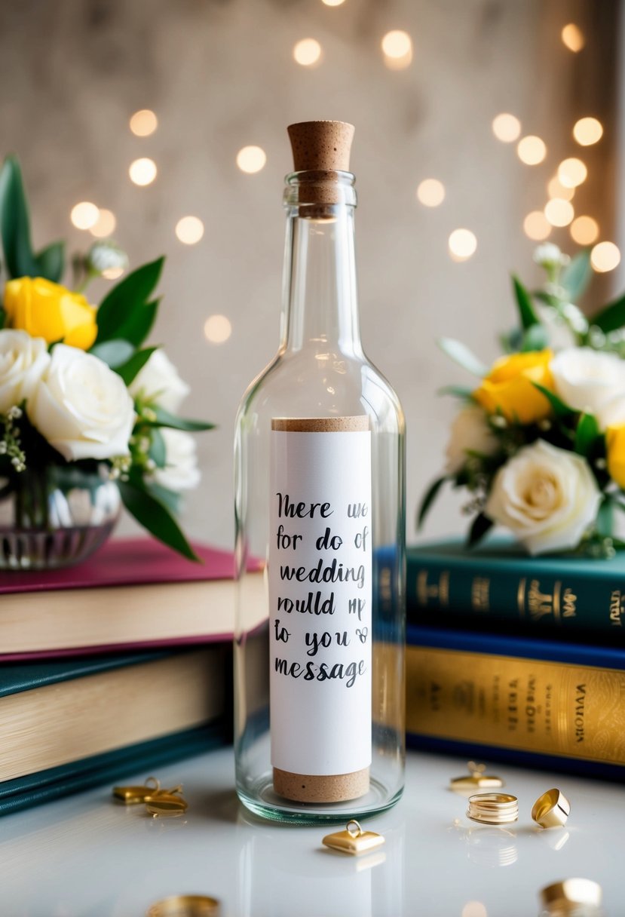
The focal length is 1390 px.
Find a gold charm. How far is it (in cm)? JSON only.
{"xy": [353, 839], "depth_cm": 55.7}
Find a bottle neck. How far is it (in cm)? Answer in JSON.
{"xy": [321, 268], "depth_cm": 61.0}
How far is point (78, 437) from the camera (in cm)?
65.1
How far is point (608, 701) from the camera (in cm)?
62.9
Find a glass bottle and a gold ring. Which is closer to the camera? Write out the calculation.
Glass bottle: at (317, 529), depth ~ 58.7 cm
Gold ring: at (573, 892), depth ~ 51.3 cm
Depths: 51.3 < 58.7
Closer to the camera: gold ring
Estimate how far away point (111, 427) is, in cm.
65.2
